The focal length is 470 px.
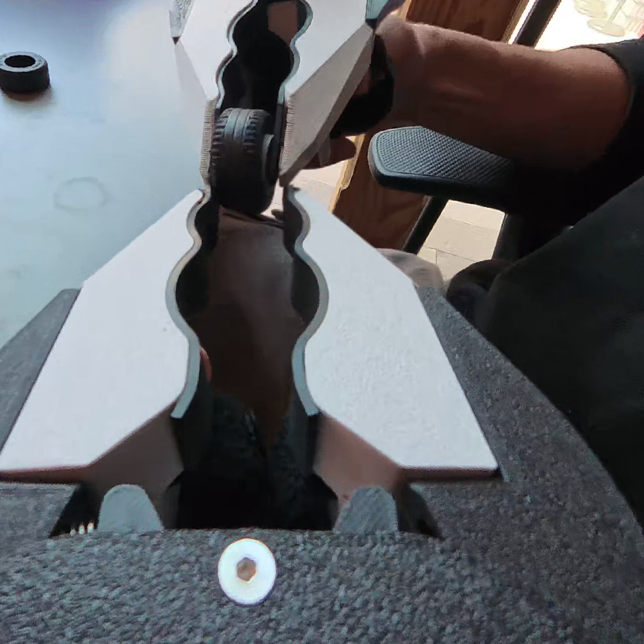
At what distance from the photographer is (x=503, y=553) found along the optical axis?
0.06 meters

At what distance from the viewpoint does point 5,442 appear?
0.06 metres

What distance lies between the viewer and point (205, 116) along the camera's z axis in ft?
0.43

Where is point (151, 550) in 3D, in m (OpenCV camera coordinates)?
(-0.019, 0.024, 0.054)

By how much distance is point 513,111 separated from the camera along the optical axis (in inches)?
12.47

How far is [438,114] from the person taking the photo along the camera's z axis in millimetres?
312

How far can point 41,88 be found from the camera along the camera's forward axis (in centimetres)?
24.6

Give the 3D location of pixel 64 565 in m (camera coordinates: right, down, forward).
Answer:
(-0.028, 0.025, 0.052)

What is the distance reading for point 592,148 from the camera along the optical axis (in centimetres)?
34.3

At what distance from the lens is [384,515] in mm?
64

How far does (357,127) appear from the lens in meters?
0.21

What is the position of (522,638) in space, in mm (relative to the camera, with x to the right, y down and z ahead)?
(18, 29, 54)
